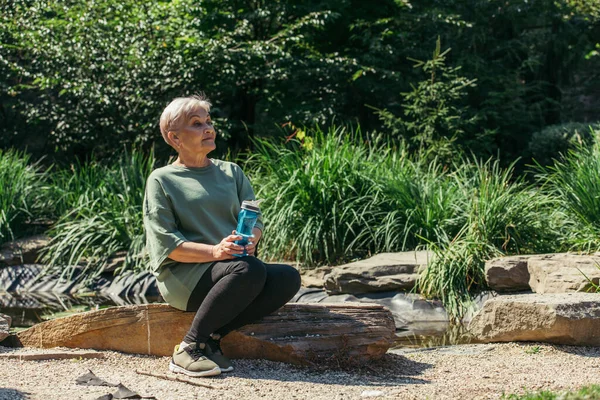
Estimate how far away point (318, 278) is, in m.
7.02
